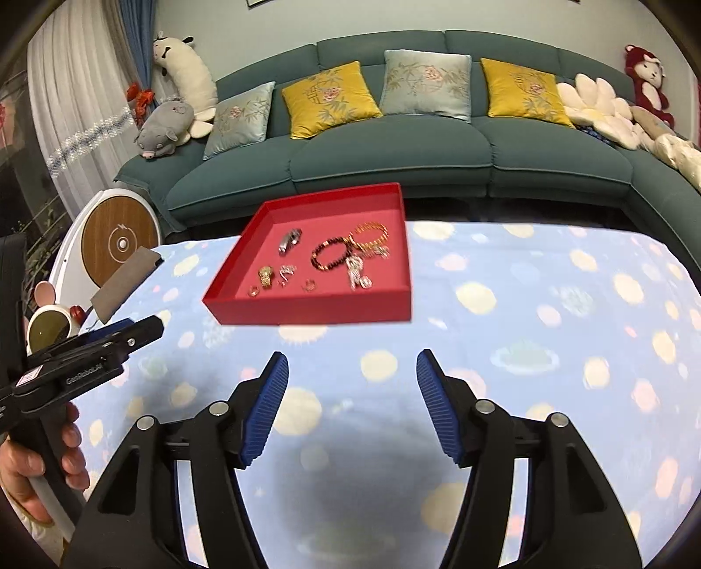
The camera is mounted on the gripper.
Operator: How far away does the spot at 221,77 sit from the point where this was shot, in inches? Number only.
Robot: 49
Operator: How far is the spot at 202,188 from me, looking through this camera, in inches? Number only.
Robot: 39
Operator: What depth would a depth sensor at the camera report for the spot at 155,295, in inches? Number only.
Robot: 16
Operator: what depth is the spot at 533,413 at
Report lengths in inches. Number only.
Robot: 7
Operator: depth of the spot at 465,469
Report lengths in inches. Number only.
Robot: 6
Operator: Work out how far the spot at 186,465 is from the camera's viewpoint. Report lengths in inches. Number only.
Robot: 7
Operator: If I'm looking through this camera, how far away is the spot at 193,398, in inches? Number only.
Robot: 10
